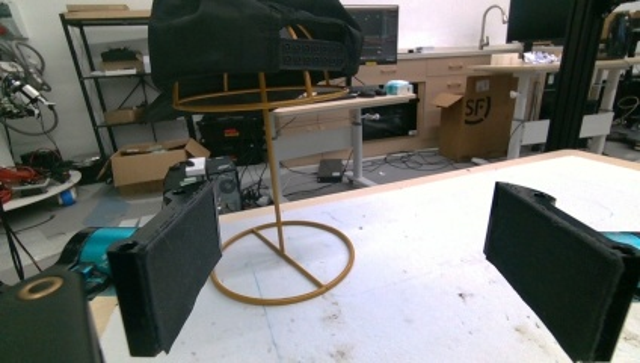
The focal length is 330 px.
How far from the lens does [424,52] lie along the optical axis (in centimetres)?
276.6

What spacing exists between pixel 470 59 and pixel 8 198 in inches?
139.92

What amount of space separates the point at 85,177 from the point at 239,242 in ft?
9.397

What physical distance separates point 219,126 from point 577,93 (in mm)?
2380

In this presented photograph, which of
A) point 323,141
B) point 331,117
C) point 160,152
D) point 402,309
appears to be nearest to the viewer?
point 402,309

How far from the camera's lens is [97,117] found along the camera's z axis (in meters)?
2.758

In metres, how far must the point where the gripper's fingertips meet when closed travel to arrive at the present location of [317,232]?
0.306

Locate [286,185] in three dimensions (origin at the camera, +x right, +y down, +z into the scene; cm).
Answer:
(-25.0, 2.8, 240.1)

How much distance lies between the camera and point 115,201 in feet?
7.461

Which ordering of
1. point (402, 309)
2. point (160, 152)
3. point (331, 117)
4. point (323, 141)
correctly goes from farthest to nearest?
point (331, 117), point (160, 152), point (323, 141), point (402, 309)

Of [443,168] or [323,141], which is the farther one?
[443,168]

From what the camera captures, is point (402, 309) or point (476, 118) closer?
point (402, 309)

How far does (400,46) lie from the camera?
125.91 inches

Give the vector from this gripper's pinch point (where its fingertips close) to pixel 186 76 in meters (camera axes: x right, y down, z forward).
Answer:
(-0.097, -0.076, 0.099)

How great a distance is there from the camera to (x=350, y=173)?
243.2cm

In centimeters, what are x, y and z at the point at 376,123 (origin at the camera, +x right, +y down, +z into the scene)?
(49.4, -51.0, 288.1)

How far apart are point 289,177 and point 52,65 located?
6.771 feet

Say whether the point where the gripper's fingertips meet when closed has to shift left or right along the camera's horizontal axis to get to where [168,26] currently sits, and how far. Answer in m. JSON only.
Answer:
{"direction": "left", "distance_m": 0.106}

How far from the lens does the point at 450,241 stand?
380mm

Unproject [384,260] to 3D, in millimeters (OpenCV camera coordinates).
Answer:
(68, 85, 351)

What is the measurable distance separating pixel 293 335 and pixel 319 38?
23.9cm

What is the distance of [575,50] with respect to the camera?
1188 millimetres

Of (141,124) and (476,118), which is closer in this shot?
(476,118)

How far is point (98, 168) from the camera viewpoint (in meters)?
2.656

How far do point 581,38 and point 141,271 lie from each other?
156.2cm

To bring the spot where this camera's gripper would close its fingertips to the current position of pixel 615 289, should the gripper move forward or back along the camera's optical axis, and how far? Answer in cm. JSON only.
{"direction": "back", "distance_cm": 5.5}

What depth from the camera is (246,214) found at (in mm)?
482
